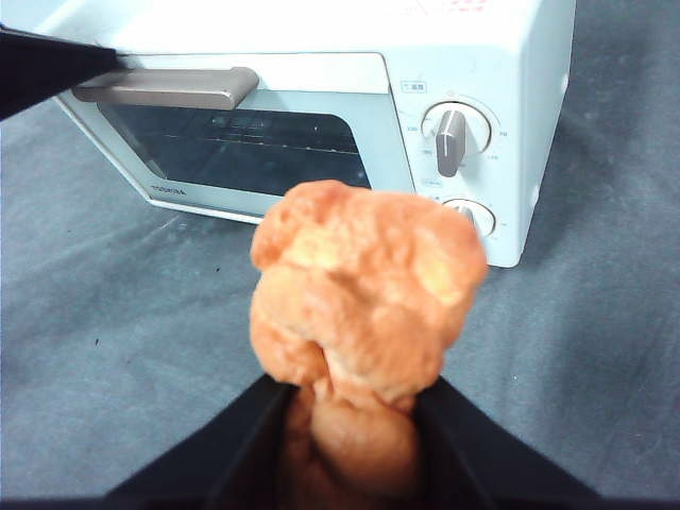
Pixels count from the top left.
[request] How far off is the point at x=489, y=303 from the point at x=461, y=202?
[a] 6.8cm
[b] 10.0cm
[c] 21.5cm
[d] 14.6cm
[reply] [b] 10.0cm
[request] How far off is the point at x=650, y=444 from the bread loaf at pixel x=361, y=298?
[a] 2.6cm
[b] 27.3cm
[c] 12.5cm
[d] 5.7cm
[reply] [b] 27.3cm
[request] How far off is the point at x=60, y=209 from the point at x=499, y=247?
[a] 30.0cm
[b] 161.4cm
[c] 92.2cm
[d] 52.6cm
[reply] [d] 52.6cm
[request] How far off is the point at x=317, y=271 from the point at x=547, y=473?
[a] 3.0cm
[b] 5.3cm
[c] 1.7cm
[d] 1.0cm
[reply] [b] 5.3cm
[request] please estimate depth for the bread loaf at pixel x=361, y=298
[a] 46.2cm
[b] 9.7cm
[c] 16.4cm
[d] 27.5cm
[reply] [b] 9.7cm
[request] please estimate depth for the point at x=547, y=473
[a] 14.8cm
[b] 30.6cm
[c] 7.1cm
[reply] [c] 7.1cm
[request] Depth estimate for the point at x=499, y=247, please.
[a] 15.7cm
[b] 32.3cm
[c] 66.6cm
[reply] [b] 32.3cm
